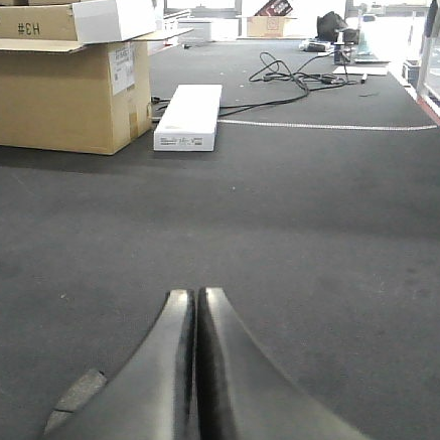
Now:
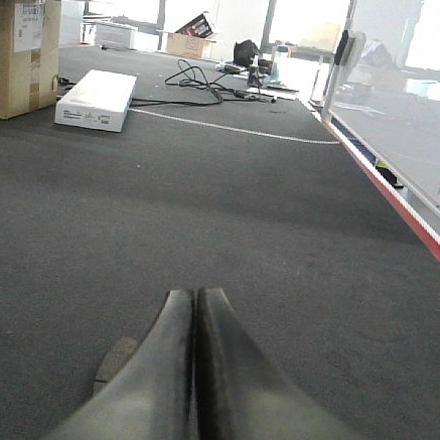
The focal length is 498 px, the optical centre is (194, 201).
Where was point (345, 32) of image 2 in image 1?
[434, 3]
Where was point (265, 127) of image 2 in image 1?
[355, 118]
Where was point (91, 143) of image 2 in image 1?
[188, 168]
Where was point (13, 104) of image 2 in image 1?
[117, 139]
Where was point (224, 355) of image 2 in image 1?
on the gripper
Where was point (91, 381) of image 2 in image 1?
hidden
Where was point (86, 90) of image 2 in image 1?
[177, 112]
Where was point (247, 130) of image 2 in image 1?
[336, 125]
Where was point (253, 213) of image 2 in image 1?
[348, 229]
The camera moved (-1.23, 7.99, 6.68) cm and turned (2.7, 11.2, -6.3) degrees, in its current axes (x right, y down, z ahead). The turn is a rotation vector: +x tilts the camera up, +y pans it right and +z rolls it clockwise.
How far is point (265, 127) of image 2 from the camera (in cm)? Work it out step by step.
Match in image 1: (355, 118)
Lens distortion: small
Corrected for the turn = (355, 118) rotated by (-2.7, -11.2, 6.3) degrees = (259, 157)
Shift in y = 157 - 127 = 30 px
Pixels from centre = 157 - 201 = -44 px
Depth = (focal length × move down - pixels from centre × move ahead) / shift = (498 × 7.99 - (-44) × 6.68) / 30 = (3979.02 - (-293.92)) / 30 = 4272.94 / 30 = 142.4 cm
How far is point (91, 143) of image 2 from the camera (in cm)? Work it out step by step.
Match in image 1: (188, 168)
Lens distortion: small
Corrected for the turn = (188, 168) rotated by (-2.7, -11.2, 6.3) degrees = (92, 185)
Shift in y = 185 - 143 = 42 px
Pixels from centre = 185 - 201 = -16 px
Depth = (focal length × move down - pixels from centre × move ahead) / shift = (498 × 7.99 - (-16) × 6.68) / 42 = (3979.02 - (-106.88)) / 42 = 4085.9 / 42 = 97.3 cm
